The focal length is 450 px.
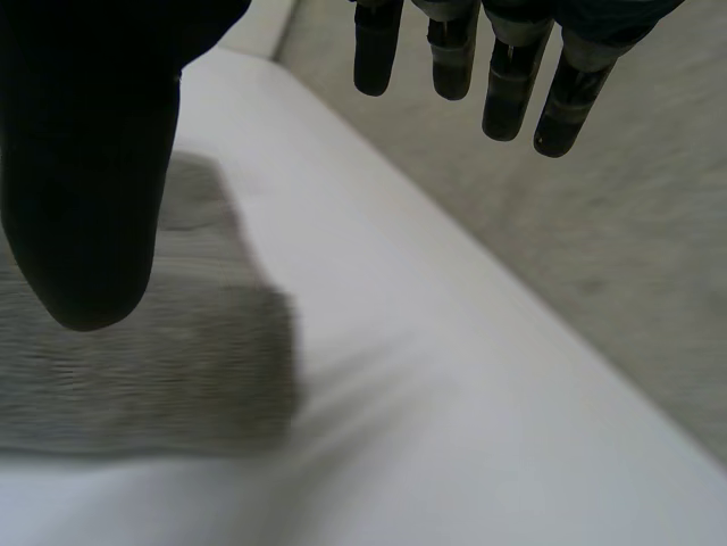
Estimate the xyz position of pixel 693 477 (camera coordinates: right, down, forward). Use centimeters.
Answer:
(41.2, 25.6, 54.7)

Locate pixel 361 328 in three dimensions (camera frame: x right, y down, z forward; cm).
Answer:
(0.2, 5.9, 44.9)

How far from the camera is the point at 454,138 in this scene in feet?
2.46

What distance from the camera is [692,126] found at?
21.82 inches

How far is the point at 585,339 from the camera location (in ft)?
2.19

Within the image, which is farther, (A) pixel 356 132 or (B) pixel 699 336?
(A) pixel 356 132

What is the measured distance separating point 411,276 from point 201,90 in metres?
0.42

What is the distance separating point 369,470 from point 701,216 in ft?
1.73

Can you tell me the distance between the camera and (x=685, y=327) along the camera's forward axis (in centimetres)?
59.3

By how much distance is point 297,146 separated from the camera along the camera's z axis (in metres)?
0.68

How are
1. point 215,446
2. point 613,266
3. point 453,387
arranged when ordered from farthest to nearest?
point 613,266 > point 453,387 > point 215,446

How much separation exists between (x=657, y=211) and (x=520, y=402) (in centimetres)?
32.6

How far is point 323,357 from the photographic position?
40.1 cm

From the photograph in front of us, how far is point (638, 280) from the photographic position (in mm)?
618

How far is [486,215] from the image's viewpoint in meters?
0.74

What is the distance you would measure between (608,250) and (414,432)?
0.43 metres

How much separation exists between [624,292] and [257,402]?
0.55m

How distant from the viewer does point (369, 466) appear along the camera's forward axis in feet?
1.15

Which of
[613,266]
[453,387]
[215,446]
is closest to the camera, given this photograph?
[215,446]

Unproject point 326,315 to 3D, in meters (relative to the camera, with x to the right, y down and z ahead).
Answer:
(-0.032, 0.045, 0.439)

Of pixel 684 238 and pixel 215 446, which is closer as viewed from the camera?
pixel 215 446

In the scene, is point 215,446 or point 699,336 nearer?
point 215,446

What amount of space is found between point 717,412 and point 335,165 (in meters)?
0.63
